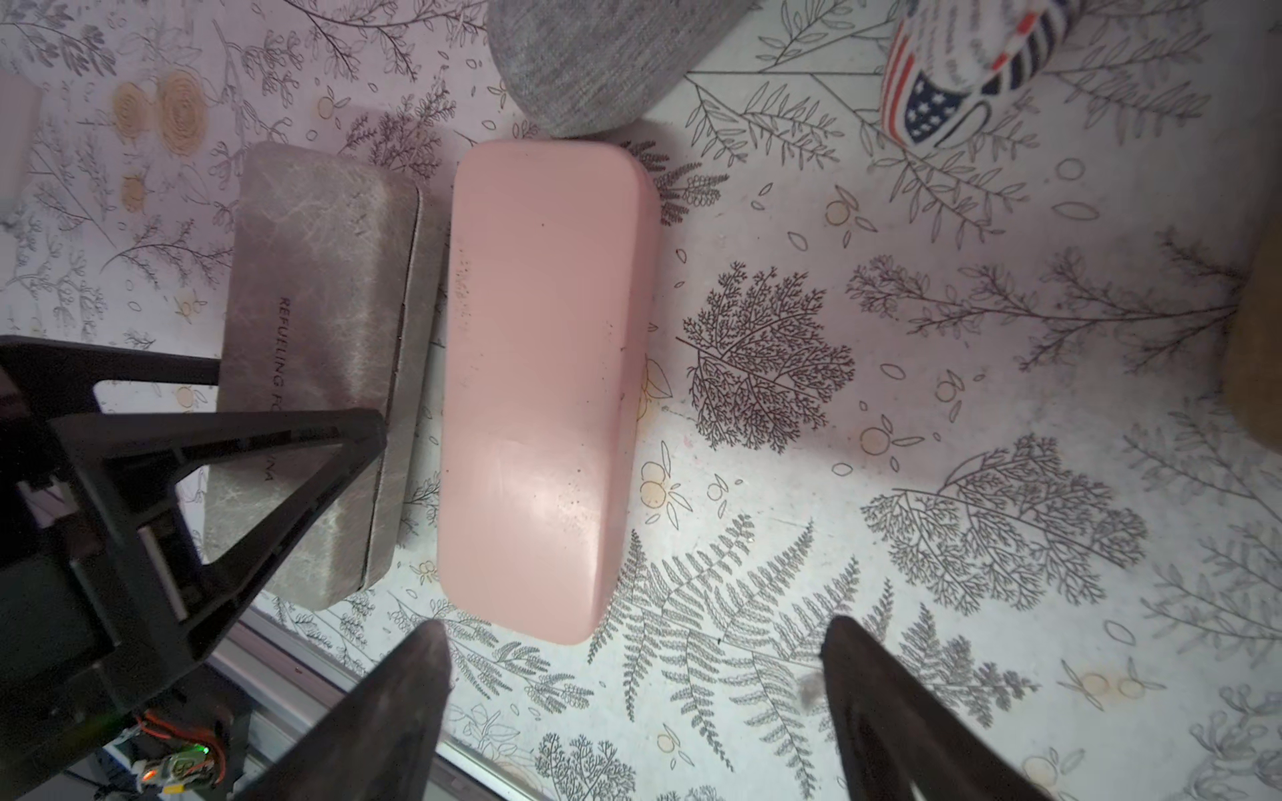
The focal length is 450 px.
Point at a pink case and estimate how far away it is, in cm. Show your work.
Location: (554, 229)
Endpoints: (523, 632), (562, 142)
Size in the image = √((562 - 523)² + (632 - 142)²) = 492 px
Physical size ≈ 16.2 cm
Distance from the camera = focal length · physical size / size in the image = 450 · 16.2 / 492 = 14.8 cm
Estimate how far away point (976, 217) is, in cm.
14.4
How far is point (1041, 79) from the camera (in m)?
0.137
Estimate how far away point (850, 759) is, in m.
0.085
